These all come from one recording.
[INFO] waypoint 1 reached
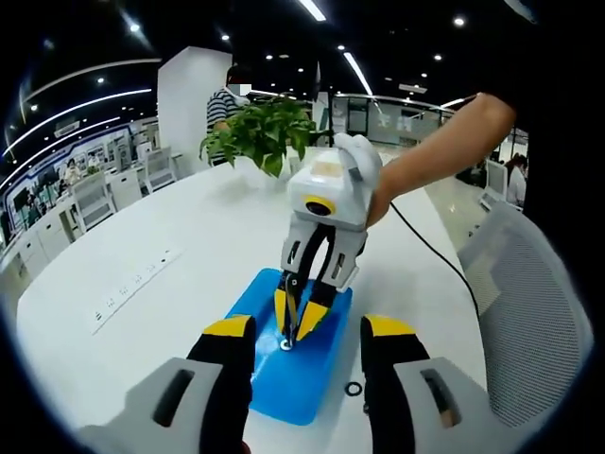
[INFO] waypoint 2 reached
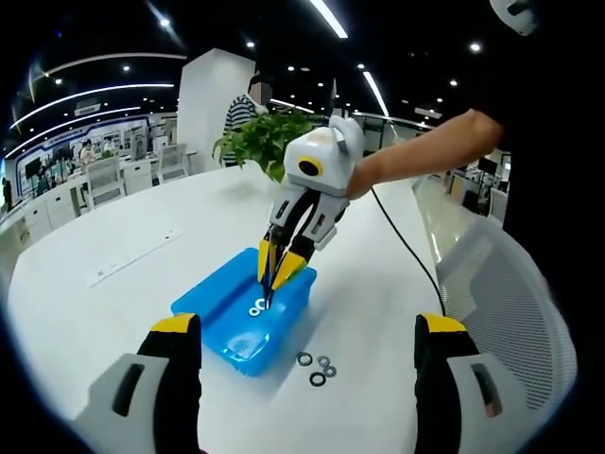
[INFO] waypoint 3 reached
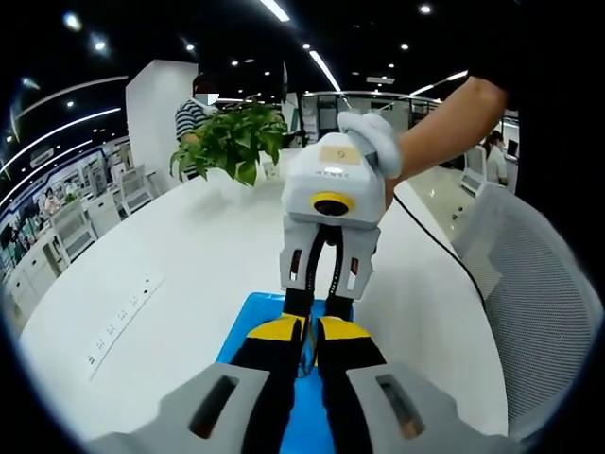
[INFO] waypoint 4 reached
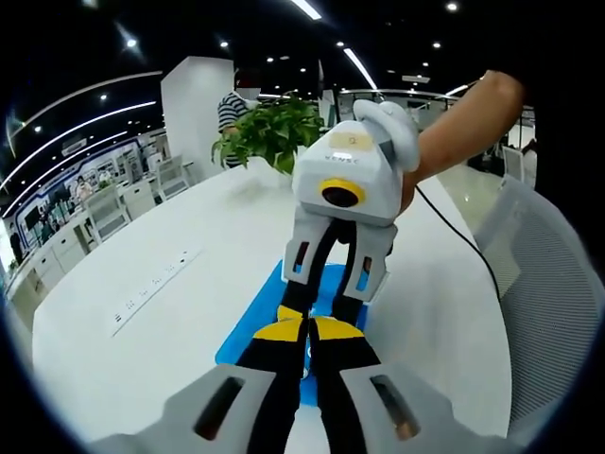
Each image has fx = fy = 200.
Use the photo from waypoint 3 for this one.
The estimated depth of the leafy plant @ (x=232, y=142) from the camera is 20 inches.
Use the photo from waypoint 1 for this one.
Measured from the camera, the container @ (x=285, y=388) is 6 inches away.
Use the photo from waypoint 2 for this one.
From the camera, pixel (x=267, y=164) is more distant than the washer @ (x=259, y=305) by 15 inches.
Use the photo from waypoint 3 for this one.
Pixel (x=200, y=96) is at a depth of 43 inches.
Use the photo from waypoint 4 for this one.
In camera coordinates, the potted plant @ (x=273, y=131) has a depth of 21 inches.
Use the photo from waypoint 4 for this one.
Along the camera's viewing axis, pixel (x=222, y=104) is 44 inches out.
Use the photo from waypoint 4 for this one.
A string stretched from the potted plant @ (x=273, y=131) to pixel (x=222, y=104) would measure 38 inches.
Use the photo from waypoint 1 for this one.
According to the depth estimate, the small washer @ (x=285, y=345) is 8 inches from the camera.
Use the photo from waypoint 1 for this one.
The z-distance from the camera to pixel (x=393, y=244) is 15 inches.
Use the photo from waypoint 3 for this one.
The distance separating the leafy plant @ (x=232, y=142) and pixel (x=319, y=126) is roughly 235 inches.
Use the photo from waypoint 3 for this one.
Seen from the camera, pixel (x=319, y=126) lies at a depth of 223 inches.
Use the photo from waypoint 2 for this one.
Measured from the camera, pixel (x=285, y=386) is 6 inches away.
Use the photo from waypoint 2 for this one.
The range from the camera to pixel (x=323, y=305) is 11 inches.
